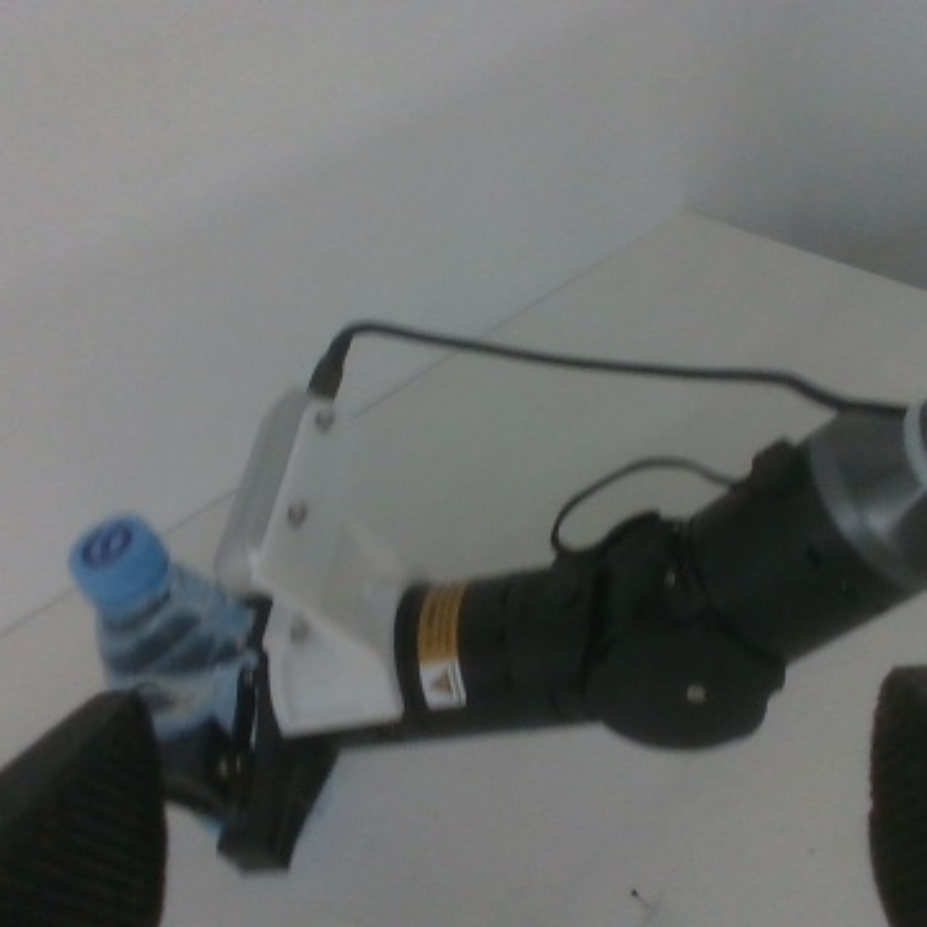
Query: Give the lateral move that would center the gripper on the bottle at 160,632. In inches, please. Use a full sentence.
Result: To line the gripper up with the bottle at 160,632, it needs to move 4.7 in to the left.
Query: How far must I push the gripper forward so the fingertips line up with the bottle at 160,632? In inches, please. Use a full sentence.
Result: The forward distance from the fingertips along the approach axis to the bottle at 160,632 is 10.7 in.
